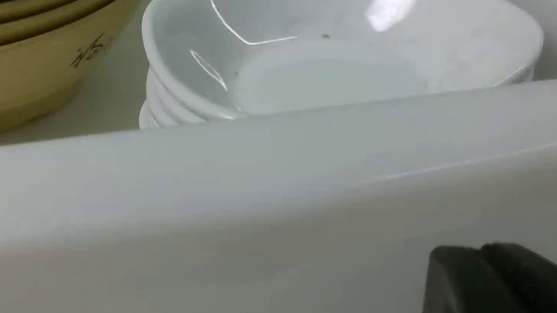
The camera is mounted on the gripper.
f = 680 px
Input: Which one is more distant from the lens: the spot at column 240, row 239 or the spot at column 508, row 279?
(A) the spot at column 508, row 279
(B) the spot at column 240, row 239
Output: (B) the spot at column 240, row 239
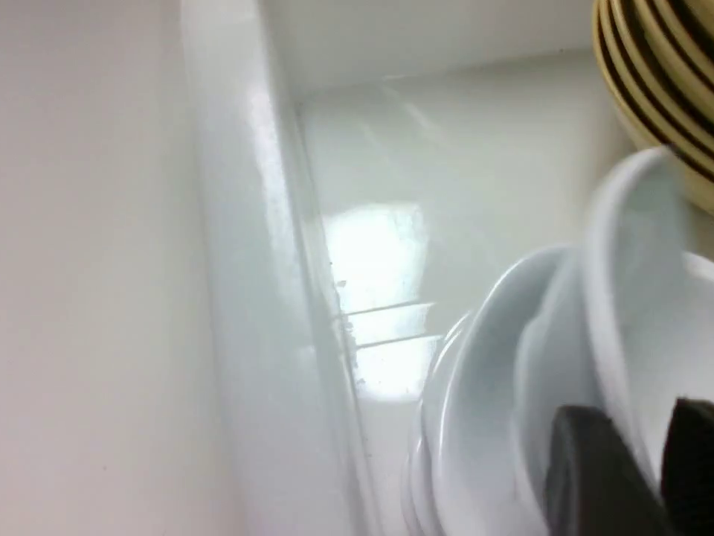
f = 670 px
Input: Which one is more distant from the lens: the tub @ column 235, row 223 or the spot at column 127, row 170?
(A) the spot at column 127, row 170
(B) the tub @ column 235, row 223
Output: (A) the spot at column 127, row 170
